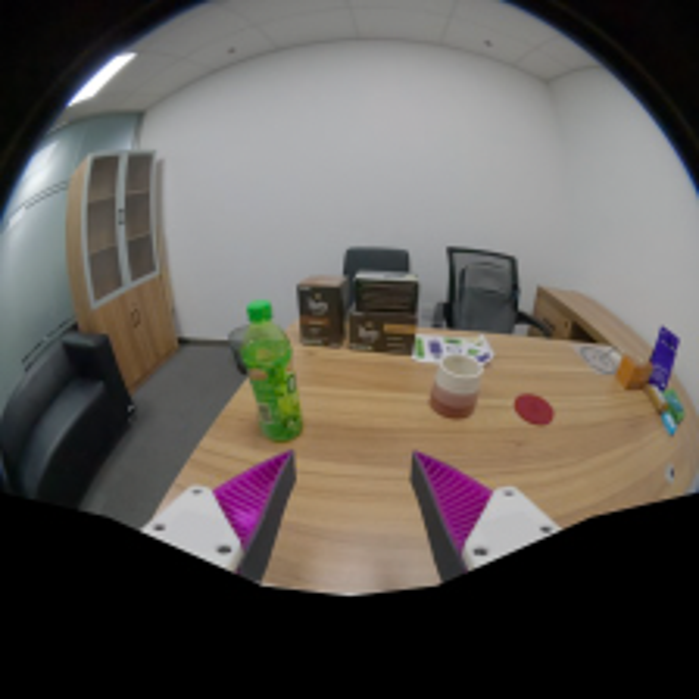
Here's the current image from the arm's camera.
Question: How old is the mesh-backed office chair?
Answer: I can't tell the chair's age from the photo.

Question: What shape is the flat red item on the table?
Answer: The flat red item is round, like a disc.

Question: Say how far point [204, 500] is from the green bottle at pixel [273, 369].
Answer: 24.6 cm

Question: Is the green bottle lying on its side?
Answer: No, it's standing upright.

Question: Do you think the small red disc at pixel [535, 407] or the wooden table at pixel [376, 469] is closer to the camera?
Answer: the wooden table

